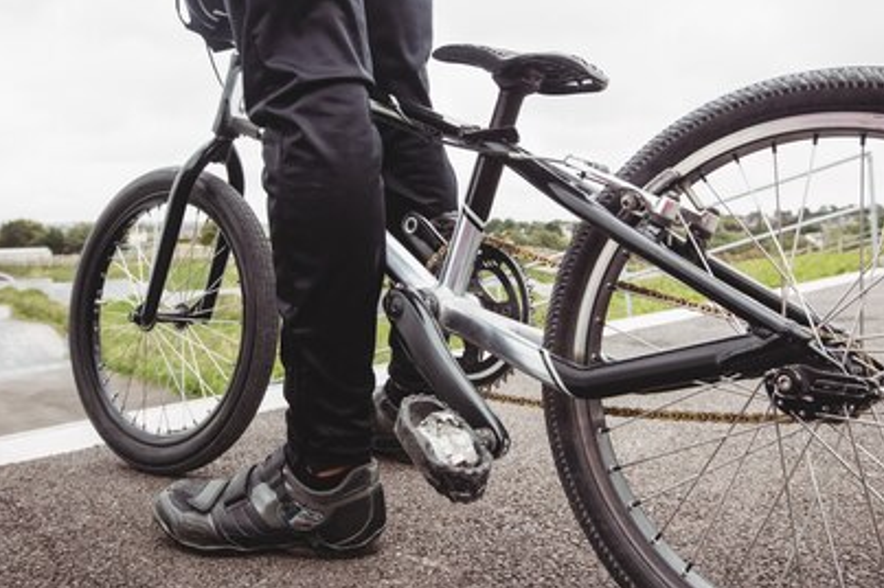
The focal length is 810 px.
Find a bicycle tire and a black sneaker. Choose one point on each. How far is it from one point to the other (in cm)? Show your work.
Bicycle tire: pixel (183, 356), depth ≈ 137.0 cm
Black sneaker: pixel (275, 512), depth ≈ 92.0 cm
Offset across the image ≈ 27.5 cm
Depth offset = 137.0 - 92.0 = 45.0 cm
Distance = sqrt(offset across the image^2 + depth offset^2) = sqrt(27.5^2 + 45.0^2) = 52.7 cm
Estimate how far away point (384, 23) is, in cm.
110.8
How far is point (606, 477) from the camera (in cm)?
81.2
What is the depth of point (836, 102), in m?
0.724
